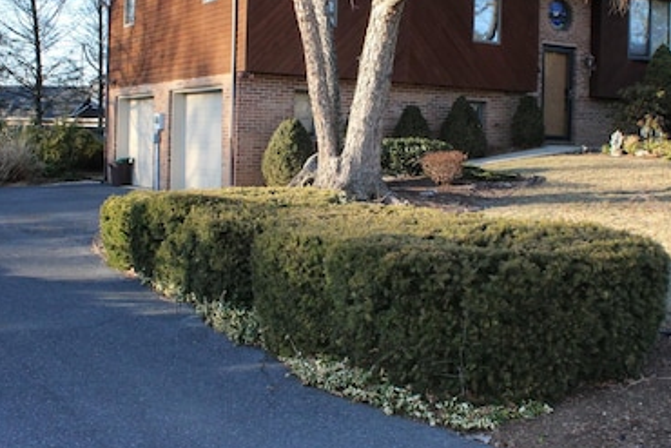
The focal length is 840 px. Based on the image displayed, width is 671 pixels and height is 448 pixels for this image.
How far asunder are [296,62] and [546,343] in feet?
40.3

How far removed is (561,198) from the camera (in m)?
12.3

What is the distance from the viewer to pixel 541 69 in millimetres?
20505

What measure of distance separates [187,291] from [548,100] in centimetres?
1539

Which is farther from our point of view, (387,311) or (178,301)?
(178,301)

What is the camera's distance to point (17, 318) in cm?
681

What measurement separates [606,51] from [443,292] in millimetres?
18139

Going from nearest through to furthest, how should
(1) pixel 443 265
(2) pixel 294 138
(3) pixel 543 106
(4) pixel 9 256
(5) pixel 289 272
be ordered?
(1) pixel 443 265, (5) pixel 289 272, (4) pixel 9 256, (2) pixel 294 138, (3) pixel 543 106

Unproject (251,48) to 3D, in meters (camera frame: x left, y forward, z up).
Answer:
(1.61, 15.96, 3.37)

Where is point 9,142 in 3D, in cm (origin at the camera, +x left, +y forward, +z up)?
(804, 2077, 202)

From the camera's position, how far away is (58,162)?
22.0m

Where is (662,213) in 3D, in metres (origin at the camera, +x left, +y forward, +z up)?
(-4.25, 10.96, 0.15)

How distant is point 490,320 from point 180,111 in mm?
15242

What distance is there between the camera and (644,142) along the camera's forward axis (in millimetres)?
18311

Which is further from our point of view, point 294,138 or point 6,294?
point 294,138

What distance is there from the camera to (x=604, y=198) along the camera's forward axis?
40.2 ft

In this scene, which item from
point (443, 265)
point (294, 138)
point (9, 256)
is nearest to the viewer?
point (443, 265)

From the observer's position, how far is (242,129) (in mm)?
16227

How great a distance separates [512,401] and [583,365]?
507 millimetres

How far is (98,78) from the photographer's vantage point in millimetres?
37003

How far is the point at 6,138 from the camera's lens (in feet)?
69.7

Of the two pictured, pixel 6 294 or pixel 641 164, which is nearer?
pixel 6 294

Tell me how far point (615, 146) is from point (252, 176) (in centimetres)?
808
